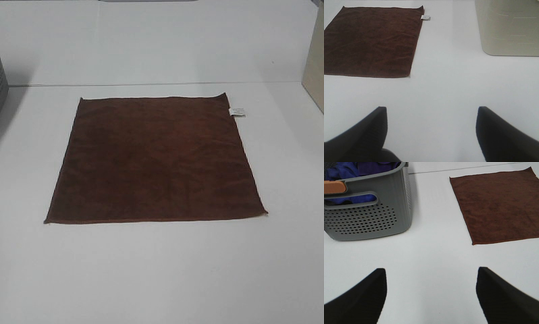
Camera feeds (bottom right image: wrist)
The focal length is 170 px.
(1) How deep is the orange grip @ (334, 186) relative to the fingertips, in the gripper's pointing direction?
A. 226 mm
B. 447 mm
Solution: A. 226 mm
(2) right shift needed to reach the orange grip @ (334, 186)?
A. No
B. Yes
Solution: A. No
